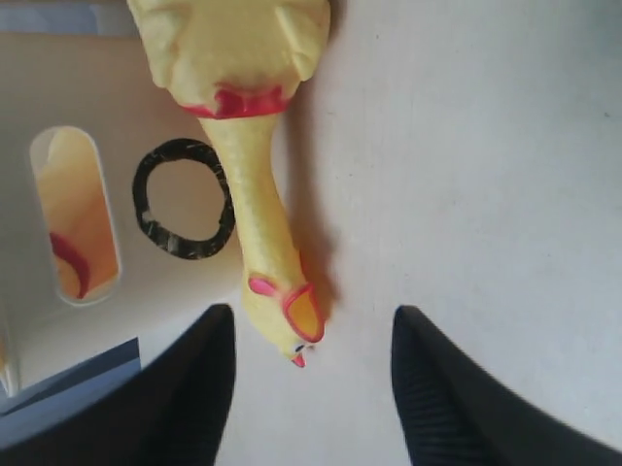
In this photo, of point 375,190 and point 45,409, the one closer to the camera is point 375,190.
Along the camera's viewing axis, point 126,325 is 24.2 centimeters out.
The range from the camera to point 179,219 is 24.8 centimeters.
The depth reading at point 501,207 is 17.8 centimeters.
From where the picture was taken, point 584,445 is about 6.4 centimeters away.
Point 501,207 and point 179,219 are 15.5 centimeters apart.
